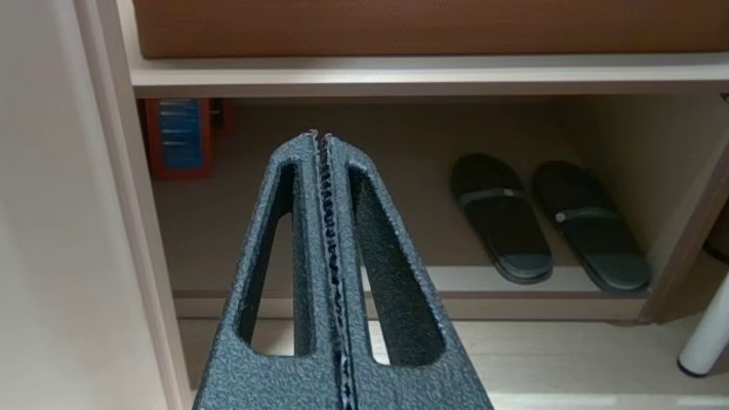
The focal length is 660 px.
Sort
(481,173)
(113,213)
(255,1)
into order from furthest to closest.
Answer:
(481,173)
(255,1)
(113,213)

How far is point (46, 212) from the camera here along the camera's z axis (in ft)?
1.925

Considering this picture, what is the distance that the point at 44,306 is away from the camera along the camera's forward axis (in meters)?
0.675

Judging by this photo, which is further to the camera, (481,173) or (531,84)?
(481,173)

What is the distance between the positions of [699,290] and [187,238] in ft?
2.676

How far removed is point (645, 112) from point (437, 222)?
13.56 inches

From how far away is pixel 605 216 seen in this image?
1.101m

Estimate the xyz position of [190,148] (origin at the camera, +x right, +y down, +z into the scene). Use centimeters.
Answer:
(-31.7, -10.3, 115.6)

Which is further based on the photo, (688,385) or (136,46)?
(688,385)

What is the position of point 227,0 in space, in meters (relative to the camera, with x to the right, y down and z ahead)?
(-0.159, -0.235, 0.737)

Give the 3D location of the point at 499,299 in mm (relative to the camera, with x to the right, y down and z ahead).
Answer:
(195, 142, 1050)

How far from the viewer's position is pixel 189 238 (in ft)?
3.509

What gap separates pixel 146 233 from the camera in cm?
62.5

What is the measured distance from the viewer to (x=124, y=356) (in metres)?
0.730

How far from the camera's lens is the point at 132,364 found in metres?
0.742

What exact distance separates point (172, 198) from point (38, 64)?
2.165ft

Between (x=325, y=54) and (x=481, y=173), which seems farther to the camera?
(x=481, y=173)

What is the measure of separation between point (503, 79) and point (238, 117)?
2.166ft

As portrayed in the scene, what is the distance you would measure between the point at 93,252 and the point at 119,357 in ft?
0.558

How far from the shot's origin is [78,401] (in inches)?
31.11

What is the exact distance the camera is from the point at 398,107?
136.3cm

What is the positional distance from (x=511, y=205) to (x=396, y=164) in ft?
0.727

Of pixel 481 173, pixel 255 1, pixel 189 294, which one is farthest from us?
pixel 481 173
